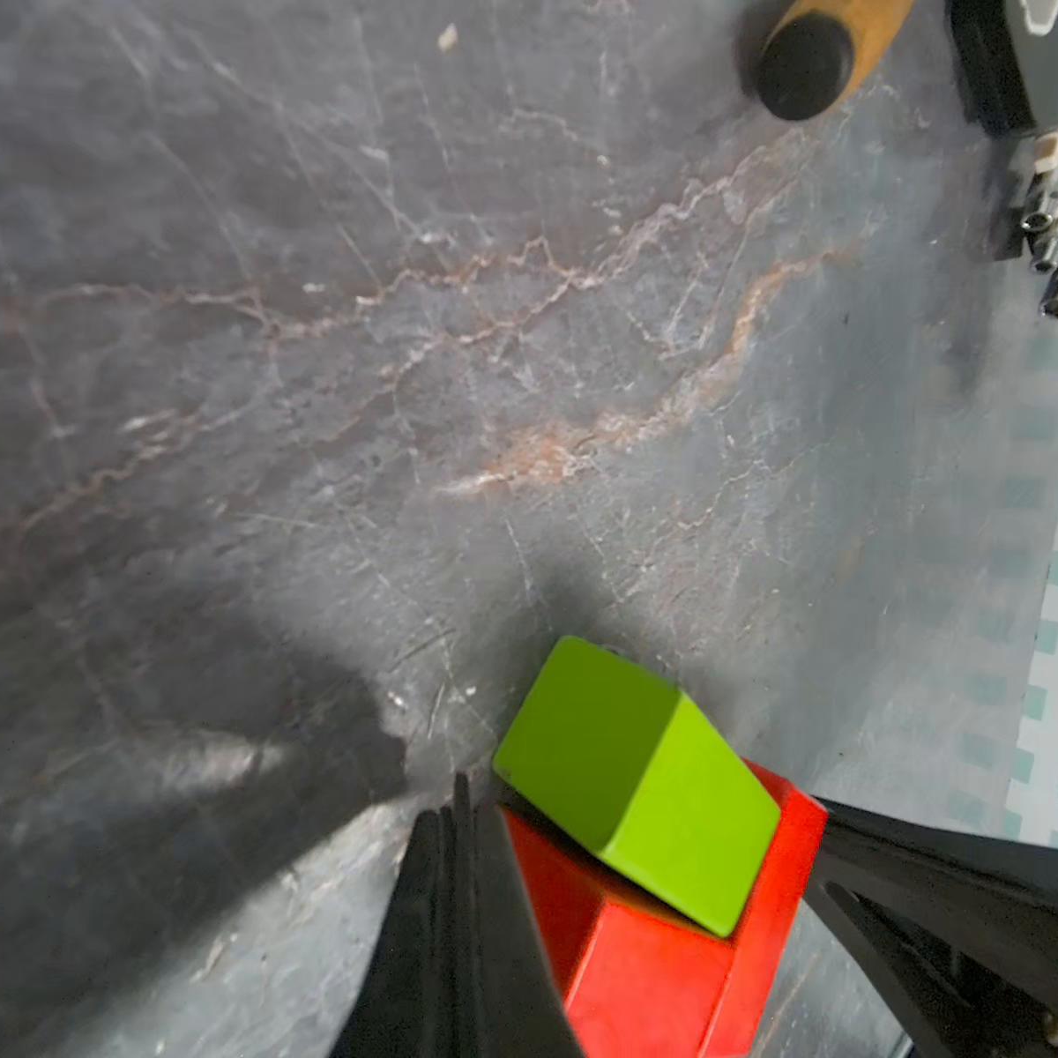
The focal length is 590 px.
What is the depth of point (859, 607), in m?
0.23
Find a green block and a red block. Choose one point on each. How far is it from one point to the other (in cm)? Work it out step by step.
Green block: at (614, 755), depth ≈ 10.6 cm
Red block: at (662, 989), depth ≈ 11.1 cm
Offset across the image ≈ 4.4 cm
Depth offset = 11.1 - 10.6 = 0.5 cm
Distance = √(offset across the image² + depth offset²) = √(4.4² + 0.5²) = 4.4 cm
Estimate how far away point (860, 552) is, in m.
0.22
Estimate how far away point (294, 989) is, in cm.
9.7
